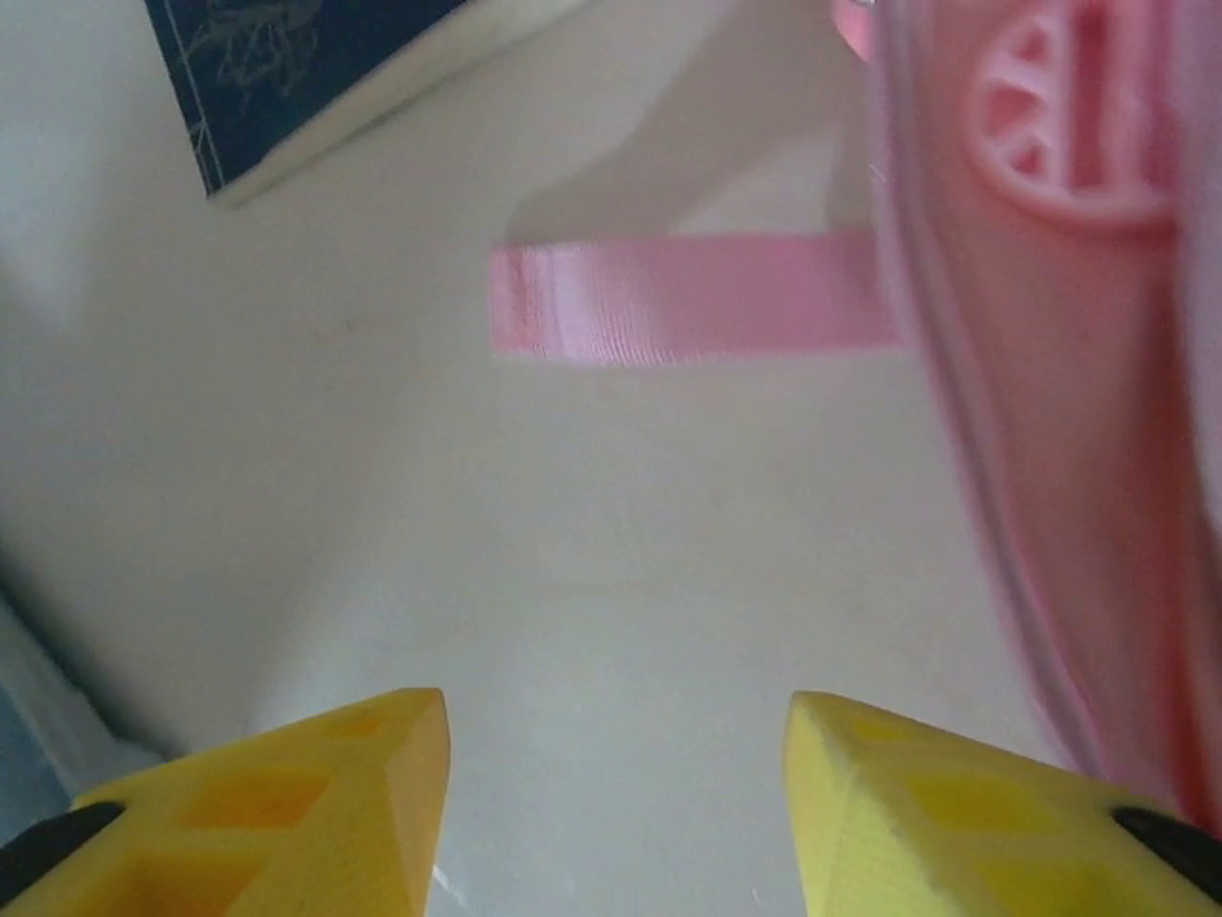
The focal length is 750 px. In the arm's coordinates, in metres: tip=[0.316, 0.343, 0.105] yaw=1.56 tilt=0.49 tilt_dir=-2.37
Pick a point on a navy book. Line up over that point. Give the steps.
Navy book: pixel (277, 77)
Going straight down, the gripper lands at: (743, 567)
Gap right in the picture: about -0.120 m
Gap up in the picture: about 0.119 m
Picture right, in the arm's axes = (cos(yaw), sin(yaw)) = (cos(1.56), sin(1.56)) = (0.011, 1.000)
Picture up, in the arm's axes = (-sin(yaw), cos(yaw)) = (-1.000, 0.011)
Move = gap right * picture right + gap up * picture up = -0.120 * (0.011, 1.000) + 0.119 * (-1.000, 0.011) = (-0.120, -0.119) m
Target = tip + move = (0.316, 0.343) + (-0.120, -0.119) = (0.196, 0.224) m
Length of the move = sqrt((-0.120)^2 + (-0.119)^2) = 0.169 m
Lined up before moving (within 0.02 m)? 0.169 >= 0.02, so no
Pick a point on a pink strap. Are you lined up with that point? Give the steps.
Pink strap: pixel (669, 300)
Going straight down, the gripper lands at: (743, 567)
Gap right in the picture: about -0.018 m
Gap up in the picture: about 0.060 m
Picture right, in the arm's axes = (cos(yaw), sin(yaw)) = (cos(1.56), sin(1.56)) = (0.011, 1.000)
Picture up, in the arm's axes = (-sin(yaw), cos(yaw)) = (-1.000, 0.011)
Move = gap right * picture right + gap up * picture up = -0.018 * (0.011, 1.000) + 0.060 * (-1.000, 0.011) = (-0.060, -0.017) m
Target = tip + move = (0.316, 0.343) + (-0.060, -0.017) = (0.256, 0.326) m
Length of the move = sqrt((-0.060)^2 + (-0.017)^2) = 0.062 m
Lined up (within 0.02 m)? 0.062 >= 0.02, so no
